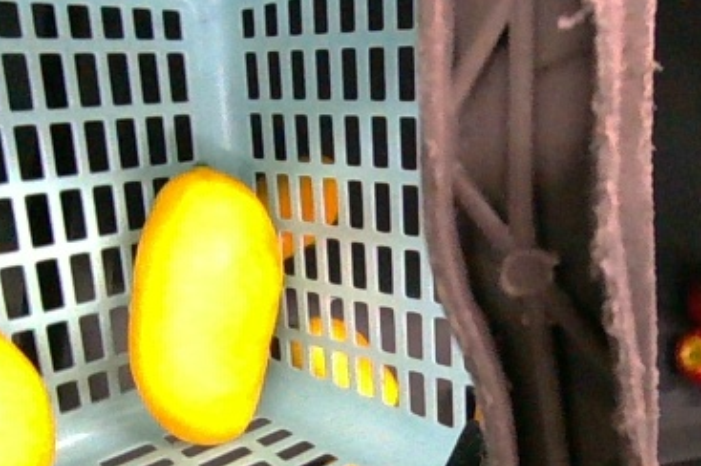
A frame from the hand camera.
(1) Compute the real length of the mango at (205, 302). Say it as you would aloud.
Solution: one hundred eight millimetres
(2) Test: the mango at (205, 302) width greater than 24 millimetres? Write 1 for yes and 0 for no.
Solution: 1
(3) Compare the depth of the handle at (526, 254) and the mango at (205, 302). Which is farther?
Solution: the mango
